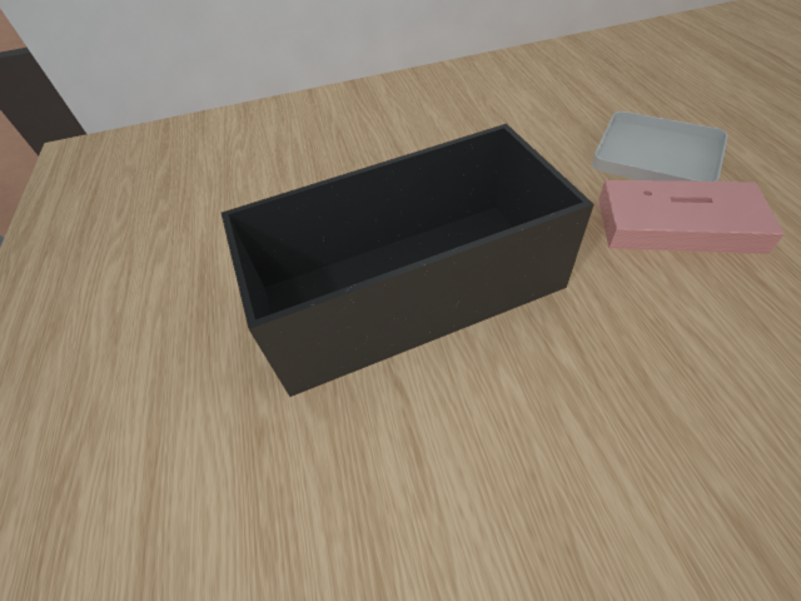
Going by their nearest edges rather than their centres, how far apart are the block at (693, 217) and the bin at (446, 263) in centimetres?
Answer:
Approximately 5.5 centimetres.
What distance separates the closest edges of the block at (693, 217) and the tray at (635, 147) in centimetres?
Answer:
Approximately 1.0 centimetres.
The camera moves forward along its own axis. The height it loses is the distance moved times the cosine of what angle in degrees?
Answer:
Approximately 38 degrees.
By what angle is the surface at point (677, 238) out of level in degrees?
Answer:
Approximately 90 degrees.
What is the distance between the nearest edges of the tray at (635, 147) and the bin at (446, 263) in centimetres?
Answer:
Approximately 11.2 centimetres.
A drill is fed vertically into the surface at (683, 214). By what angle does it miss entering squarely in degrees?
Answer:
Approximately 0 degrees.
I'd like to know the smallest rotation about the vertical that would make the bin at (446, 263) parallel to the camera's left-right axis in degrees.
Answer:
Approximately 22 degrees.
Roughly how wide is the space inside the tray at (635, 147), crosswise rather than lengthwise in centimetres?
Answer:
Approximately 9.0 centimetres.
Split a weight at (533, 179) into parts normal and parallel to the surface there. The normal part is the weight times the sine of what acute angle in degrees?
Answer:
Approximately 0 degrees.
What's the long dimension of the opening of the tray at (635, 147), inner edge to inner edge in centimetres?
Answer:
Approximately 10.5 centimetres.
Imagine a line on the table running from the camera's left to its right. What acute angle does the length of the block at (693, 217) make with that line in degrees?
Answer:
Approximately 7 degrees.
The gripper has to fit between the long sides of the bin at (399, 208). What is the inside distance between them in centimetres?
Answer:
Approximately 10.0 centimetres.
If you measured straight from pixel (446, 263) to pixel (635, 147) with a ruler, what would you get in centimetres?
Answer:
Approximately 30.8 centimetres.
